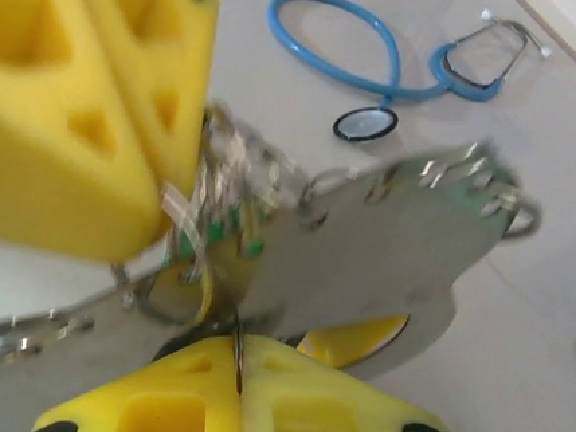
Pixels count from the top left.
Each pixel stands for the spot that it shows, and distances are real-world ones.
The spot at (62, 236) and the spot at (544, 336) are 335 mm apart.
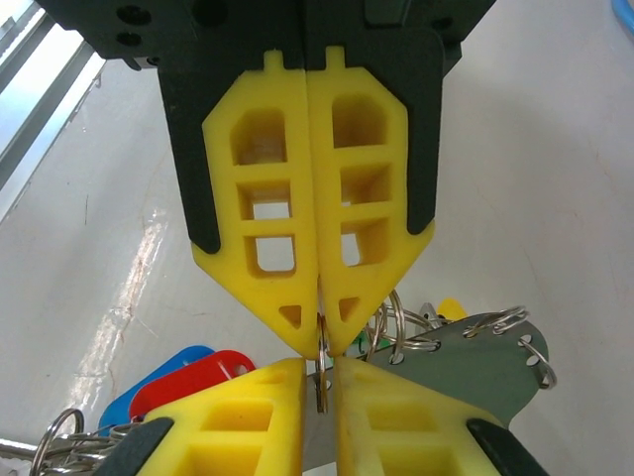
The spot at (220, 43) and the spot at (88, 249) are 140 mm apart.
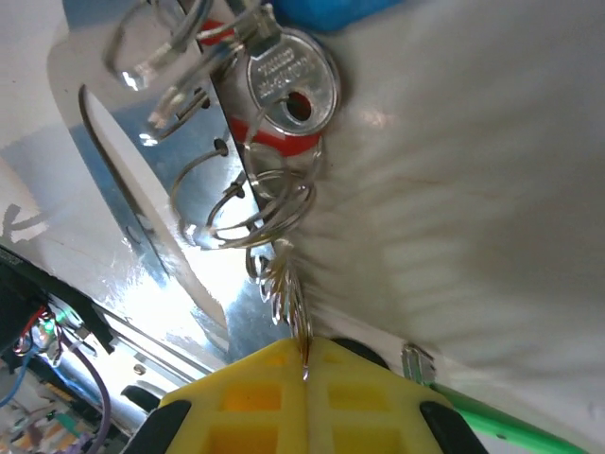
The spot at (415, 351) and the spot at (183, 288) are 94 mm apart.
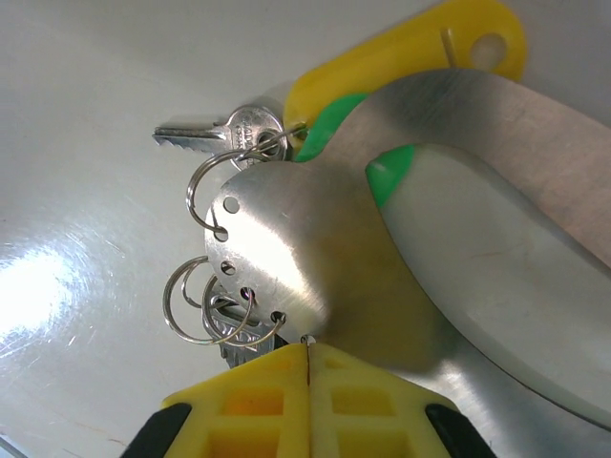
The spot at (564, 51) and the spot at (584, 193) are 27 mm apart.
